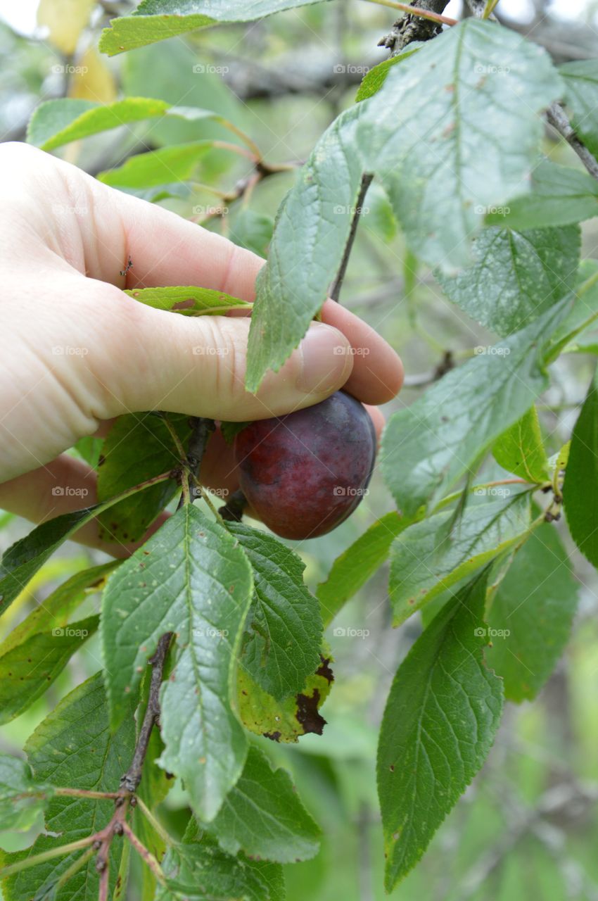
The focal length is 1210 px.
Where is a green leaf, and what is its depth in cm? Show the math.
Position in the image: (434, 729)
Endpoints: (391, 888), (480, 575)
Span in pixels = sqrt((480 - 391)^2 + (888 - 575)^2) = 325 px
Actual span: about 7.9 cm
Depth = focal length * actual span / span in pixels = 1210 * 7.9 / 325 = 29.4 cm
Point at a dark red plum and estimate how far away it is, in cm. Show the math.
Position in the image: (307, 465)
Endpoints: (257, 512), (366, 412)
Span in pixels = sqrt((366 - 257)^2 + (512 - 412)^2) = 148 px
Actual span: about 3.9 cm
Depth = focal length * actual span / span in pixels = 1210 * 3.9 / 148 = 31.9 cm
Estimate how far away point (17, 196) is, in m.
0.31
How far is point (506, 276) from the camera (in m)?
0.28
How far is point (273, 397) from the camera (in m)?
0.31
